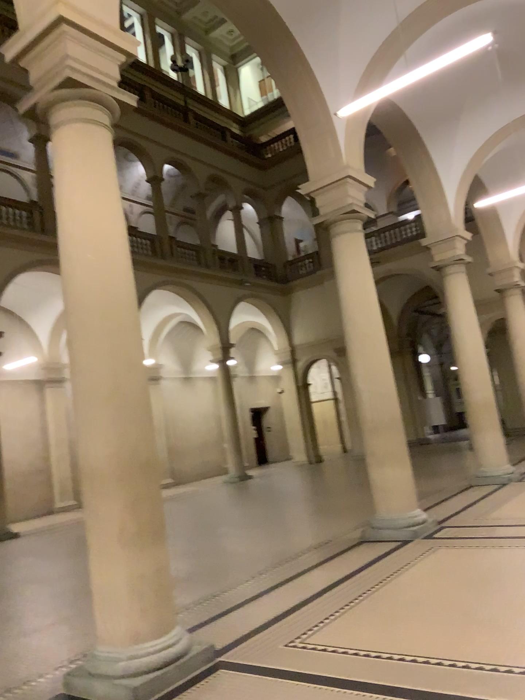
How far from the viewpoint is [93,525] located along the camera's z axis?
3873mm

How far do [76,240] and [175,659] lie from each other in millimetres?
2914

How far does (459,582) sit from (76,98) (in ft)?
15.9

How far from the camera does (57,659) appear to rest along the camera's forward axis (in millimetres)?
4277

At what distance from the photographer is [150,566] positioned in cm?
384

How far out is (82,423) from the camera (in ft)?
13.0

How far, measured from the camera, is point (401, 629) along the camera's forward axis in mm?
3963

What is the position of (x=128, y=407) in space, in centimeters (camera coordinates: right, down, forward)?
(-91, 45, 401)

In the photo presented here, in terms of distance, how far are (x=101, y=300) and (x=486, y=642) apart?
332cm

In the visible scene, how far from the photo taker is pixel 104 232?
4180 mm

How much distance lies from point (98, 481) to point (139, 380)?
0.73 meters

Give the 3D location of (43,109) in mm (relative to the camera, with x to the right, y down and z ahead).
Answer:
(-1643, -1761, 4402)

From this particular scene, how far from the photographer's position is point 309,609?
4.59m

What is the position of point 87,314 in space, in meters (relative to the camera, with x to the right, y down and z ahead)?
(-1.20, -0.19, 4.03)

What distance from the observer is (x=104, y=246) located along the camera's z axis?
4.16m

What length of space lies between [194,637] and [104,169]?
3493 millimetres

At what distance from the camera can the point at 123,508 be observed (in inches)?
152
